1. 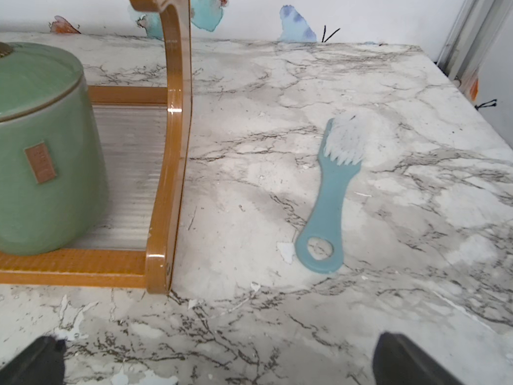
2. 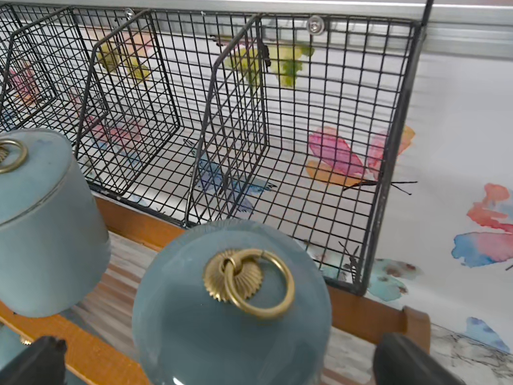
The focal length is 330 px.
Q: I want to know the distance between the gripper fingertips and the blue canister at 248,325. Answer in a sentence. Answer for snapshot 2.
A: Measured at the fingertips, my distance to the blue canister at 248,325 is 19 millimetres.
